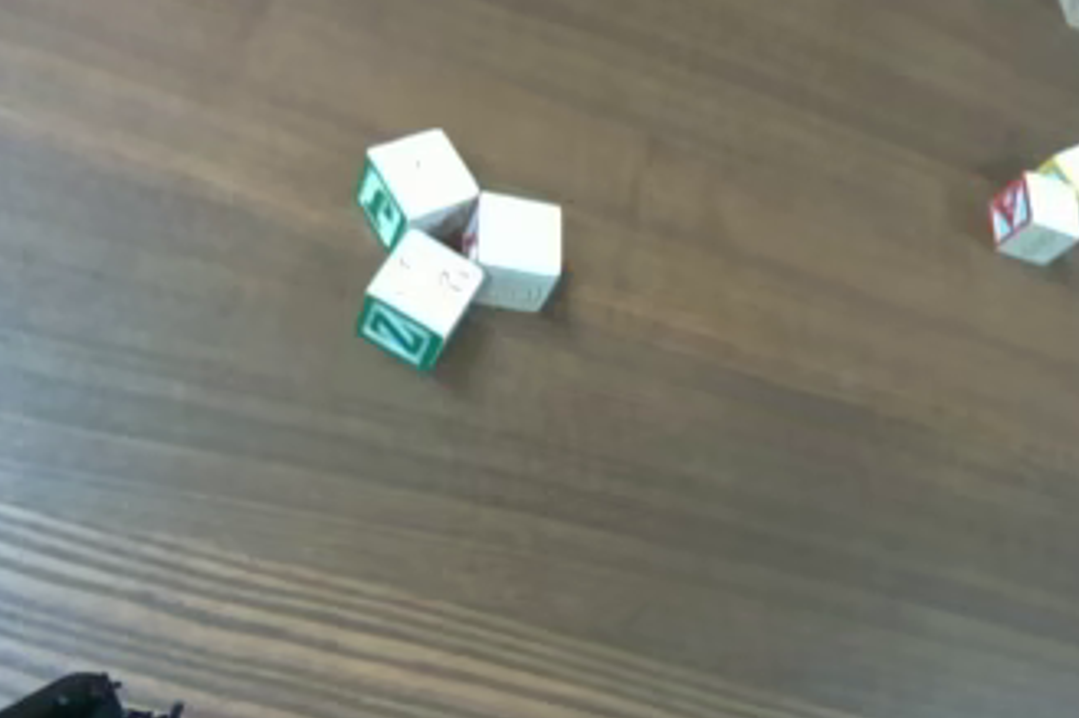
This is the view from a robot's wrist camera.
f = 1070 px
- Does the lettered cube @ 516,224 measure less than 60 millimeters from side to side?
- Yes
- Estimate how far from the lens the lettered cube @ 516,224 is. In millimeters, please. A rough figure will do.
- 377 millimeters, roughly.
